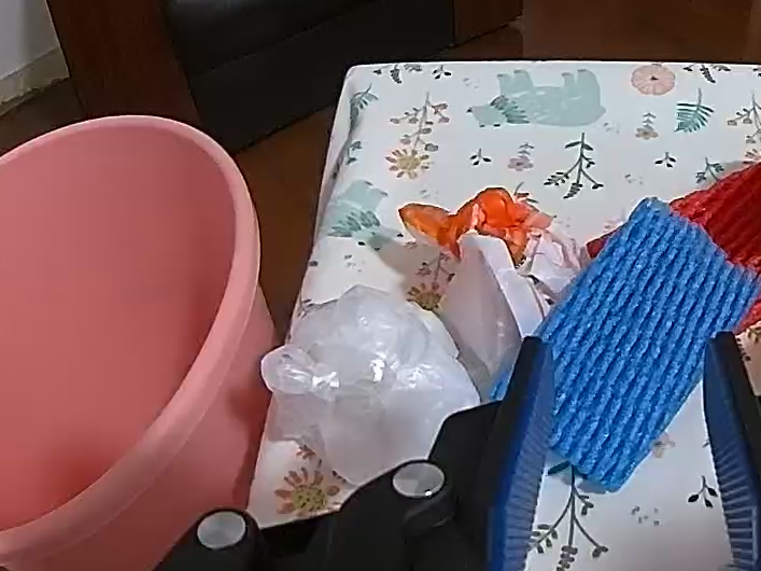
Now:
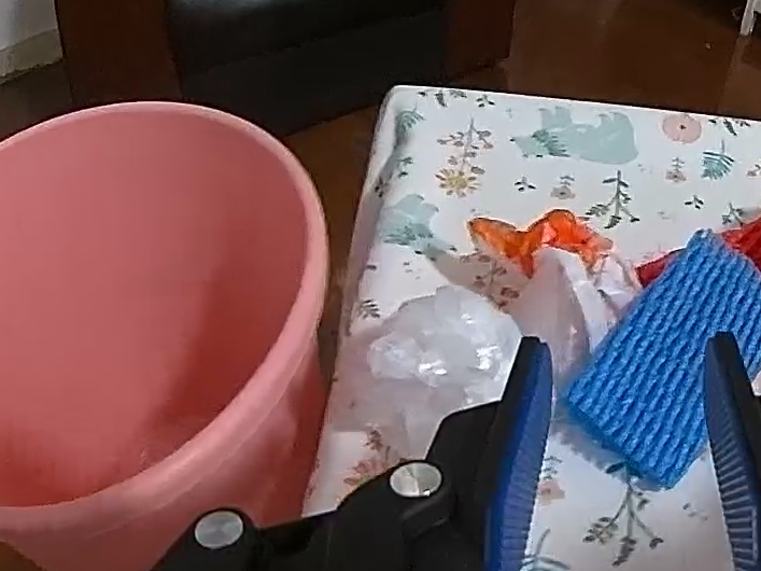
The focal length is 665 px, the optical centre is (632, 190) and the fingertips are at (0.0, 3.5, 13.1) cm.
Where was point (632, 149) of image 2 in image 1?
[598, 108]
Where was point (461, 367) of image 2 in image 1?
[353, 380]
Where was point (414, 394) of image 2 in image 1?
[316, 408]
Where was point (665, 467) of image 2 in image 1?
[606, 468]
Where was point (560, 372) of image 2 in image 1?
[495, 369]
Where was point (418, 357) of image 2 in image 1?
[310, 370]
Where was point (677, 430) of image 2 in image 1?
[618, 428]
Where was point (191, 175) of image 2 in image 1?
[147, 186]
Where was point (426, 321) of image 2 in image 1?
[322, 330]
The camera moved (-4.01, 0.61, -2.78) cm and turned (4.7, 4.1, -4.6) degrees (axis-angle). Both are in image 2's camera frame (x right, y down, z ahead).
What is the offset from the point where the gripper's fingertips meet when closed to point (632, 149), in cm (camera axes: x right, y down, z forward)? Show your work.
Match in image 1: (598, 108)
Lens distortion: small
Without the rotation = (598, 108) rotated by (-4.7, -4.1, 4.6) degrees = (555, 158)
Disparity in x = 555 - 632 = -77 px
Pixels from centre = 555 - 632 = -77 px
Depth = (focal length * move right - pixels from centre * move ahead) / disparity = (665 * (-4.01) - (-77) * (-2.78)) / (-77) = (-2666.65 - 214.06) / (-77) = -2880.71 / (-77) = 37.4 cm
Right of the camera = (x - centre x) * depth / focal length = (632 - 632) * 37.4 / 665 = 0.0 cm
Down from the camera = (y - centre y) * depth / focal length = (149 - 190) * 37.4 / 665 = -2.3 cm
Offset = (right, down, depth) - fingertips = (0.0, -2.3, 37.4) - (0.0, 3.5, 13.1) = (0.0, -5.8, 24.3) cm
Between the fingers? no
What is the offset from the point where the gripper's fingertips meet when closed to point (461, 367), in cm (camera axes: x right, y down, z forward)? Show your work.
Match in image 1: (353, 380)
Lens distortion: too large to triangulate
Depth ≈ 17.7 cm
Right of the camera ≈ -4.8 cm
Down from the camera ≈ 5.0 cm
Offset = (right, down, depth) - fingertips = (-4.8, 5.0, 17.7) - (0.0, 3.5, 13.1) = (-4.8, 1.5, 4.6) cm
Between the fingers? no
